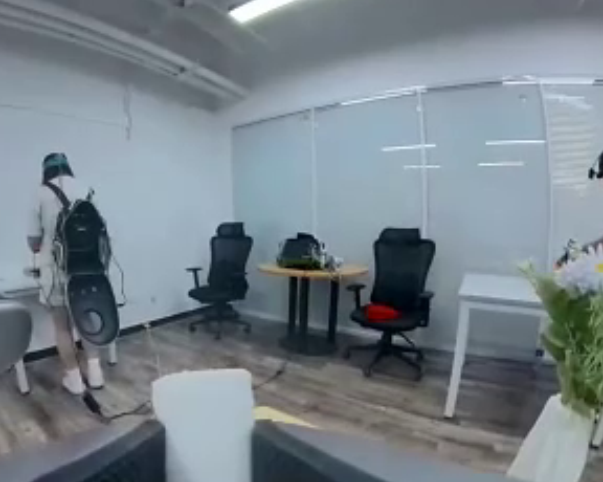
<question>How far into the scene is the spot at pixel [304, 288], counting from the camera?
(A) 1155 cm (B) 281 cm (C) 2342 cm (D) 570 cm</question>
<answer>B</answer>
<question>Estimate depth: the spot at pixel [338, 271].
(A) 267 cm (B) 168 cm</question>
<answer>A</answer>
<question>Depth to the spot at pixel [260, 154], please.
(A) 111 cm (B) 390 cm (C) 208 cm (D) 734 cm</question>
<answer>B</answer>
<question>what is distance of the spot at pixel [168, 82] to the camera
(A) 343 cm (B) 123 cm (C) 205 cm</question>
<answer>A</answer>
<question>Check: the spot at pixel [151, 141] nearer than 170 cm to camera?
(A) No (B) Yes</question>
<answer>A</answer>
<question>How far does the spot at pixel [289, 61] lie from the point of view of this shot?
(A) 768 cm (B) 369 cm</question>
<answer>B</answer>
